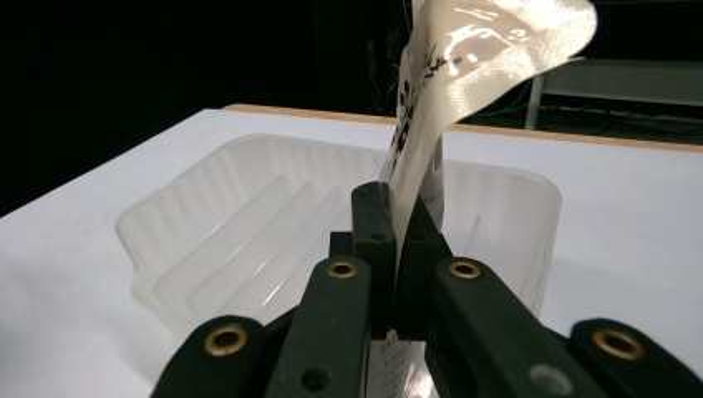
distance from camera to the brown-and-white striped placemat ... Not in this picture.
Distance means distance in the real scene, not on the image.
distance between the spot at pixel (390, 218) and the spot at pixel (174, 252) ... 208 mm.
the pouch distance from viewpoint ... 71 mm.
